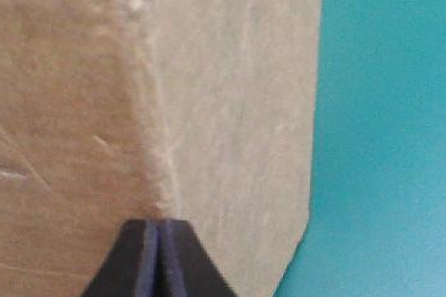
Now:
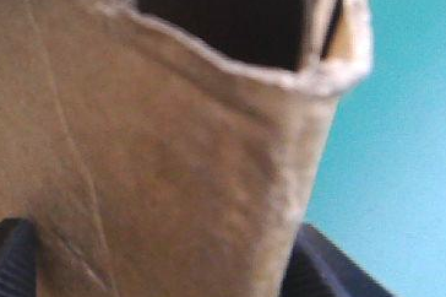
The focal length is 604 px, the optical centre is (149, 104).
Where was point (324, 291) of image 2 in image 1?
on the gripper
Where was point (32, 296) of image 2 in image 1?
on the gripper
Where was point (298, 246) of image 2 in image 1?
on the gripper
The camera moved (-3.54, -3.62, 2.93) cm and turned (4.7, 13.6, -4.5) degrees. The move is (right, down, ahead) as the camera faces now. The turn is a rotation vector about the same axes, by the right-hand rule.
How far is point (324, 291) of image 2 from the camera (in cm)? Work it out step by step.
Match in image 1: it moves with the camera, so can't triangulate
Depth by eye ~ 9.4 cm
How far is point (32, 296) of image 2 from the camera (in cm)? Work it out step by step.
Match in image 1: it moves with the camera, so can't triangulate
Depth by eye ~ 11.8 cm
